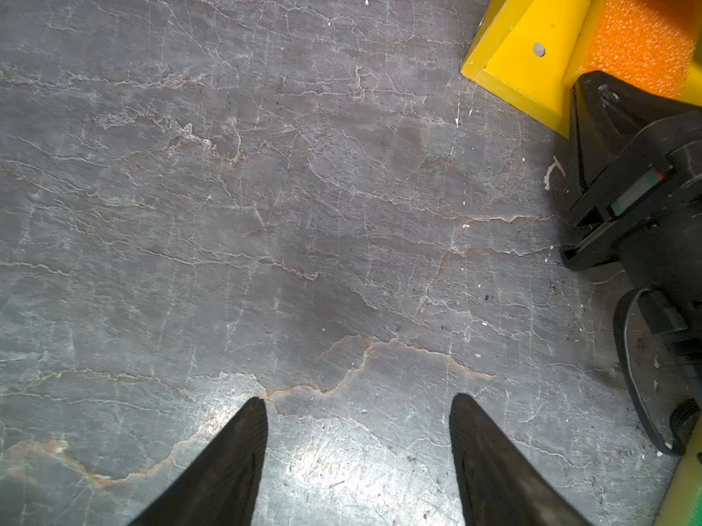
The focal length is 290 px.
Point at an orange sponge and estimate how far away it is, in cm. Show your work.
Position in the image: (636, 40)
Edge pixels: (579, 38), (693, 49)
Apparent size = √((693 - 579)² + (49 - 38)²) = 115 px
True size ≈ 7.8 cm
Distance = focal length × true size / apparent size = 290 × 7.8 / 115 = 19.7 cm
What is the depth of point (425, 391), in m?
0.175
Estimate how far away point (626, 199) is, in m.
0.142
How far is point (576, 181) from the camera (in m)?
0.174
